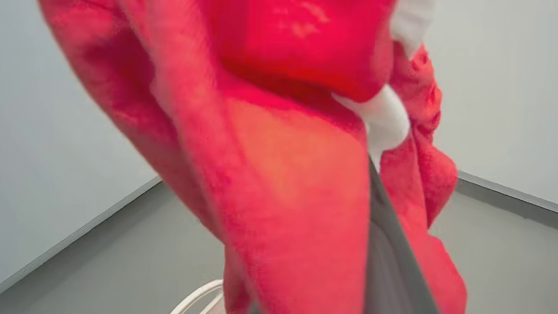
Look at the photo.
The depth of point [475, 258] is 61 cm.
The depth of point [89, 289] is 67 cm.
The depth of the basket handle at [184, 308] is 45 cm.
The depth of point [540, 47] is 46 cm.
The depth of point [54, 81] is 55 cm.
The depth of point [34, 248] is 63 cm.
